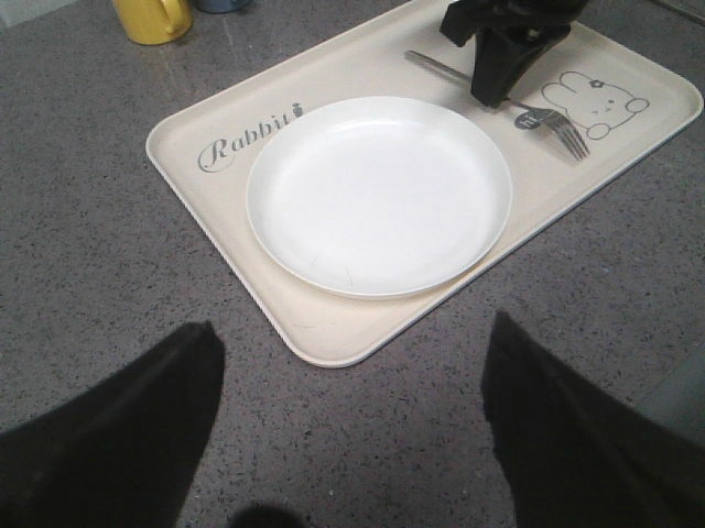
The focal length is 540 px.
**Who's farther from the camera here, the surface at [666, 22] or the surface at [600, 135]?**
The surface at [666, 22]

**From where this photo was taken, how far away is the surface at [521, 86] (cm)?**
45.6 cm

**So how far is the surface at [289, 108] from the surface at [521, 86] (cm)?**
19.7 cm

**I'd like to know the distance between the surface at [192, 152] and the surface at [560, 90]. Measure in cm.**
30.4 cm

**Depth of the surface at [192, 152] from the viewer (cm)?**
43.3 cm

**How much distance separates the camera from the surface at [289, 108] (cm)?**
45.9 cm

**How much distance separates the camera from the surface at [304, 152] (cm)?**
41.7 cm

